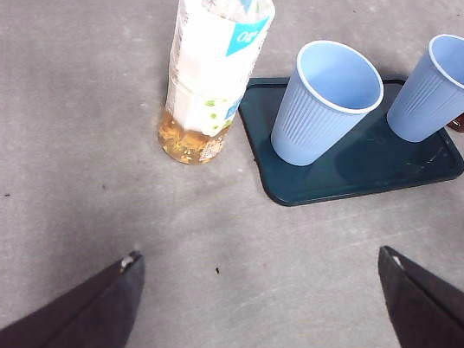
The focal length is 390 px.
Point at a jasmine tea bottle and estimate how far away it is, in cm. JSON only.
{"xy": [214, 54], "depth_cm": 25.8}
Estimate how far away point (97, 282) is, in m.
0.099
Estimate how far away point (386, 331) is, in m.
0.352
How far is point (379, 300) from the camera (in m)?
0.366
